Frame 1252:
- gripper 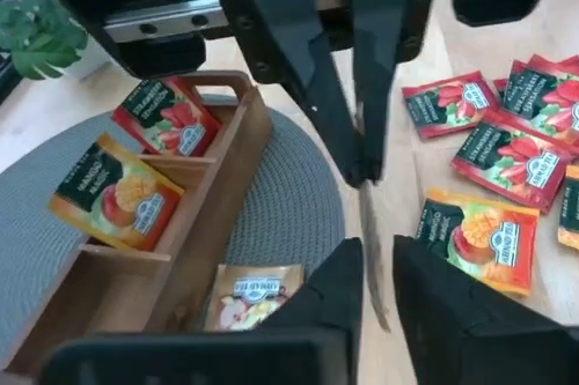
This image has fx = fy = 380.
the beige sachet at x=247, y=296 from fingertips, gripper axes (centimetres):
7.2 to the left; 10.3 down; 11.2 forward
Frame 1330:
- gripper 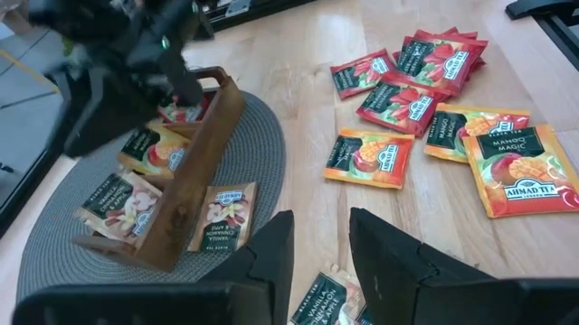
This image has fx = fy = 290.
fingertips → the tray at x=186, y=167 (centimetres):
23.8
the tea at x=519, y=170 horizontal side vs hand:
right
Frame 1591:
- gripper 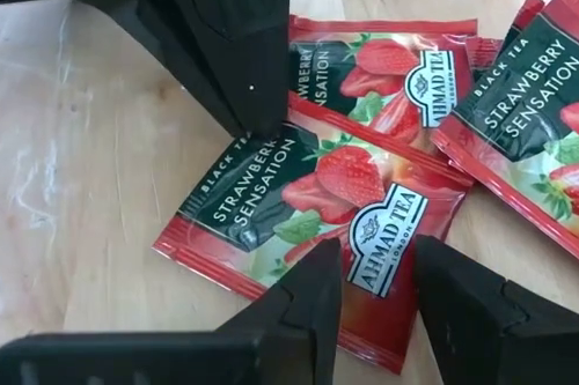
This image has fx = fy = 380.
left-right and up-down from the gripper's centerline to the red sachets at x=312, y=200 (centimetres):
1.9 to the left; 0.8 up
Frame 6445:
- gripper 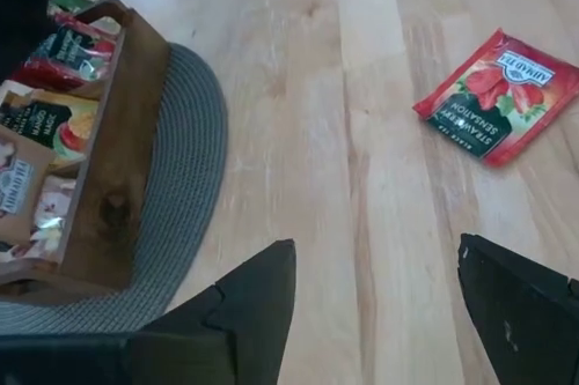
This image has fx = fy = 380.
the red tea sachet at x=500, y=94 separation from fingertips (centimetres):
15.1
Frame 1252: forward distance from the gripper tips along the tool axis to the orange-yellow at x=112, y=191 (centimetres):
15.0
